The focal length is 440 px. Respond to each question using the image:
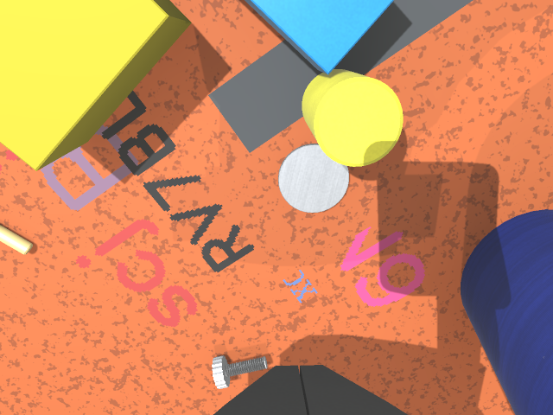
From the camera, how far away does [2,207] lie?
0.15 meters

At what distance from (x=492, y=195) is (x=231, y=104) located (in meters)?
0.10

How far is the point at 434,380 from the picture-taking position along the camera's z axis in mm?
188

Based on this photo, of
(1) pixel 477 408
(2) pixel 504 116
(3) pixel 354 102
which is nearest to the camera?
(3) pixel 354 102

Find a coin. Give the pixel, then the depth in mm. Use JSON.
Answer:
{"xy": [312, 179], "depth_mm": 153}

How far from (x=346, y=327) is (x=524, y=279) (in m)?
0.07

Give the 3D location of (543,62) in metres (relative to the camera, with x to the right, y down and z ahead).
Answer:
(0.087, -0.047, 0.145)

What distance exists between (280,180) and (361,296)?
2.27 inches

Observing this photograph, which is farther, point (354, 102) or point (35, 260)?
point (35, 260)

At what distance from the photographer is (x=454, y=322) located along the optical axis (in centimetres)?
17.8

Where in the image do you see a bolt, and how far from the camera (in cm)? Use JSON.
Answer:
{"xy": [234, 368], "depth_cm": 17.3}

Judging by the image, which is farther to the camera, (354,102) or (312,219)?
(312,219)

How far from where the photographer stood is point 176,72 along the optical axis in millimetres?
142

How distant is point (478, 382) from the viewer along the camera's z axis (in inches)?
7.45

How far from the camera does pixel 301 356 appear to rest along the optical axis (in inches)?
7.15

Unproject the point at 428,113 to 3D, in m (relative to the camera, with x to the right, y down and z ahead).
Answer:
(0.051, -0.031, 0.149)

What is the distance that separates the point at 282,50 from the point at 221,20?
2.1 cm

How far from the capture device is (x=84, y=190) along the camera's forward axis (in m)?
0.15

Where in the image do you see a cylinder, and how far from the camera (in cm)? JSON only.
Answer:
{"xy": [352, 117], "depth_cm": 11.1}

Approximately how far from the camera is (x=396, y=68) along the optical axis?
0.471 feet
